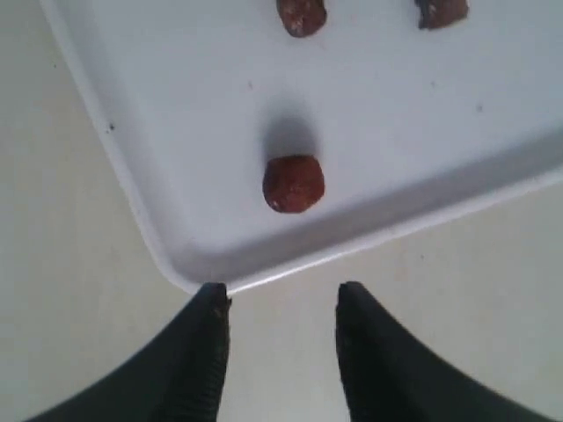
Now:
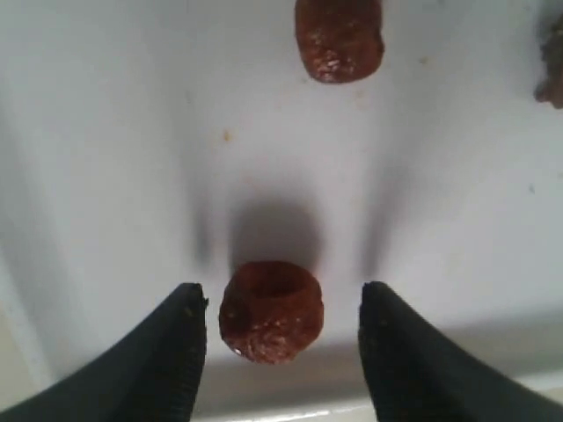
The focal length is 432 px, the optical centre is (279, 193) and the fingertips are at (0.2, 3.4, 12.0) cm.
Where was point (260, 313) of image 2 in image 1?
[286, 173]
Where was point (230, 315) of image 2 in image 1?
[268, 182]
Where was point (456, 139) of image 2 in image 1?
[380, 61]
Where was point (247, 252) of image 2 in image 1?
[275, 150]
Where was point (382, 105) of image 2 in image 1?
[334, 48]
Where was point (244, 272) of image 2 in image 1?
[274, 162]
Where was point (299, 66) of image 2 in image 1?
[283, 30]
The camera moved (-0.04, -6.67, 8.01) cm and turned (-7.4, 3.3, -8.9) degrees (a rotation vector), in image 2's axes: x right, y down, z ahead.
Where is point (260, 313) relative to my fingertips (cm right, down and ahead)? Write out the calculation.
In image 1: (286, 173)
Lens distortion: small
With the camera's turn undone = (286, 173) rotated by (7.4, -3.3, 8.9) degrees = (269, 116)
Parallax in y = 116 − 313 = -197 px
Pixels from centre = 116 − 193 = -77 px
Depth = (focal length × move down − pixels from centre × move ahead) ÷ parallax = (432 × (-6.67) − (-77) × 8.01) ÷ (-197) = (-2881.44 − (-616.77)) ÷ (-197) = -2264.67 ÷ (-197) = 11.5 cm
Right of the camera = (x − centre x) × depth ÷ focal length = (260 − 279) × 11.5 ÷ 432 = -0.5 cm
Down from the camera = (y − centre y) × depth ÷ focal length = (313 − 193) × 11.5 ÷ 432 = 3.2 cm
Offset = (right, down, depth) − fingertips = (-0.5, 3.2, 11.5) − (0.2, 3.4, 12.0) = (-0.7, -0.2, -0.5) cm
Would the fingertips close on that exact spot? yes
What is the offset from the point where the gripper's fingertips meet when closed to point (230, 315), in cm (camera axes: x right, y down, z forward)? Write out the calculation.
In image 1: (268, 182)
Lens distortion: small
With the camera's turn undone = (268, 182) rotated by (7.4, -3.3, 8.9) degrees = (249, 122)
Parallax in y = 122 − 315 = -193 px
Pixels from centre = 122 − 193 = -71 px
Depth = (focal length × move down − pixels from centre × move ahead) ÷ parallax = (432 × (-6.67) − (-71) × 8.01) ÷ (-193) = (-2881.44 − (-568.71)) ÷ (-193) = -2312.73 ÷ (-193) = 12.0 cm
Right of the camera = (x − centre x) × depth ÷ focal length = (230 − 279) × 12.0 ÷ 432 = -1.4 cm
Down from the camera = (y − centre y) × depth ÷ focal length = (315 − 193) × 12.0 ÷ 432 = 3.4 cm
Offset = (right, down, depth) − fingertips = (-1.4, 3.4, 12.0) − (0.2, 3.4, 12.0) = (-1.6, 0.0, 0.0) cm
Would the fingertips close on that exact spot? yes
